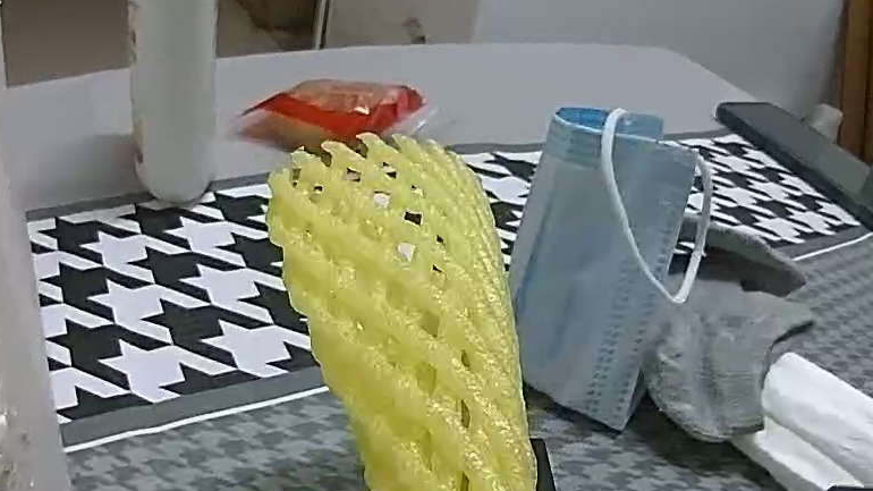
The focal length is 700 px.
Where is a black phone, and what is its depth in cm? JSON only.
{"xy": [852, 184], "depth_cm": 41.9}
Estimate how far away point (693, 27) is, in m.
1.655
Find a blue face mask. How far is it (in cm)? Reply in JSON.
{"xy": [607, 200], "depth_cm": 19.1}
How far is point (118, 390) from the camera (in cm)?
19.8
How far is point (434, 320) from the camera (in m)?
0.100
